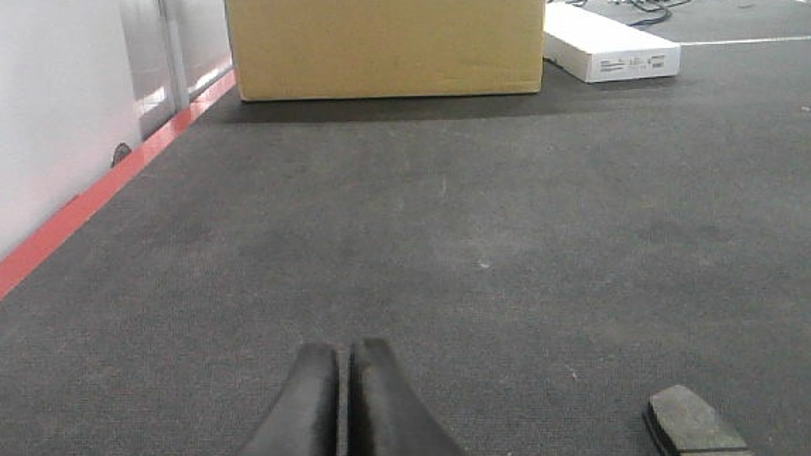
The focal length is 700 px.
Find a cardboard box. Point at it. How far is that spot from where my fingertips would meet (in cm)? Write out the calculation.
Where the fingertips would meet: pixel (341, 389), depth ~ 12.0 cm
Cardboard box: pixel (385, 2), depth ~ 100.2 cm
Ahead = object depth - fingertip depth = 100.2 - 12.0 = 88.2 cm
Right of the fingertips ~ 6.4 cm
Down from the fingertips ~ -33.7 cm
Straight-line distance = sqrt(ahead**2 + right**2 + down**2) = sqrt(88.2**2 + 6.4**2 + (-33.7)**2) = 94.6 cm
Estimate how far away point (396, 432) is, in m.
0.086
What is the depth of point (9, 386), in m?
0.437
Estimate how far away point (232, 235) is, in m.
0.624
